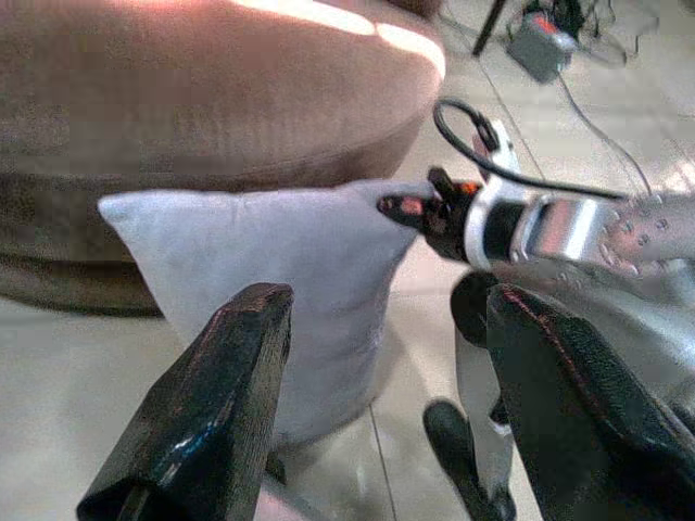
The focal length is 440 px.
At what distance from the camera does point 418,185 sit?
385 millimetres

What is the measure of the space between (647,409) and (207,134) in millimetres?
381

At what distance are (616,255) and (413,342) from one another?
512 millimetres

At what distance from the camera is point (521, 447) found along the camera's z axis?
0.087m

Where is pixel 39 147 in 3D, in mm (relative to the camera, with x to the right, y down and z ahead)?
(-249, -91, 348)

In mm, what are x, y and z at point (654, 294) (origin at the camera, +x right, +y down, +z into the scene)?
(186, 20, 273)

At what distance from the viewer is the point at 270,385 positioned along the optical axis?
0.080 metres

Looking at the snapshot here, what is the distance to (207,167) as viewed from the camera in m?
0.392

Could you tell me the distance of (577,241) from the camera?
276 mm

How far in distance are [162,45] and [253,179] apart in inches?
5.37

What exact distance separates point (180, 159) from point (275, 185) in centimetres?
9.7

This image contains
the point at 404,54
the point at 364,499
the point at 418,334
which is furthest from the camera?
the point at 418,334

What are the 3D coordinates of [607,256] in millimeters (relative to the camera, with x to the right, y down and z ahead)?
(153, -3, 265)

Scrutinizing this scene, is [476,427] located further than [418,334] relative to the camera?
No

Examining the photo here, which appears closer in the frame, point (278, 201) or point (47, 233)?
point (278, 201)

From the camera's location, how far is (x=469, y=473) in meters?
0.644

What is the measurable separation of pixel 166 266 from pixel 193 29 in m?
0.215

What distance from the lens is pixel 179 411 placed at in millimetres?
61

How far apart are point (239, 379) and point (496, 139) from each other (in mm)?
317

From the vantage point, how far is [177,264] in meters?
0.356

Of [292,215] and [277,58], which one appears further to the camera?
[277,58]

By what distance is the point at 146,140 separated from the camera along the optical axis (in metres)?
0.364

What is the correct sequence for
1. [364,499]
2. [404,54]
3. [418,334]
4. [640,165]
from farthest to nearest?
[640,165] > [418,334] > [364,499] > [404,54]
